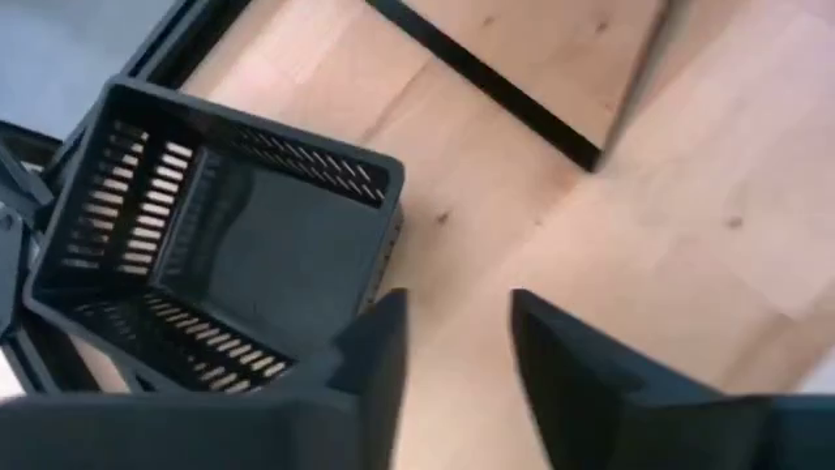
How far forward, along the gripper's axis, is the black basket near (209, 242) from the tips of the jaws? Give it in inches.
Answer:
4.7 inches.
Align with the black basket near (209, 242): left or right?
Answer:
Left.
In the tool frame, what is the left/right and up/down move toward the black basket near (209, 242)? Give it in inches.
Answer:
Left 5.0 inches and down 1.0 inches.
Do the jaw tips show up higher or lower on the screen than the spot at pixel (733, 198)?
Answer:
Lower.
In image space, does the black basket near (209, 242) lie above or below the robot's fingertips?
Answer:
Above.
